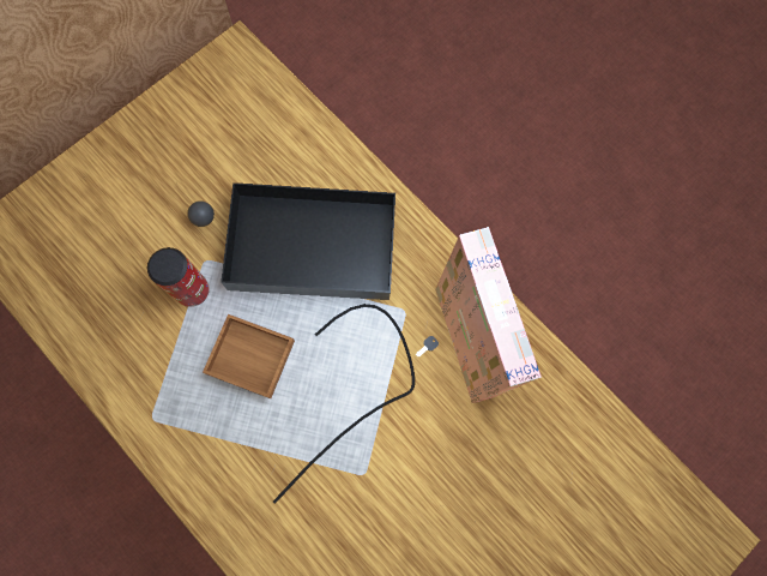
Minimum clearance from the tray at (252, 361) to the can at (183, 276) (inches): 2
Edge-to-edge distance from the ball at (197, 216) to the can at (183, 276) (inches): 3
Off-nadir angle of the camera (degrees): 14
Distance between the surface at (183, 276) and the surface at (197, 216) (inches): 6
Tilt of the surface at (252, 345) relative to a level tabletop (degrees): 0
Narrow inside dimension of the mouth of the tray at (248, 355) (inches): 3
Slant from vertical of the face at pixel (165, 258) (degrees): 90
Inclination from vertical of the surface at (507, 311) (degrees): 90
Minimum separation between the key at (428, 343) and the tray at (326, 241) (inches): 3
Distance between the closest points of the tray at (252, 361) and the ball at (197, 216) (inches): 6
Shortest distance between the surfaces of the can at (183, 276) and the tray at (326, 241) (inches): 1
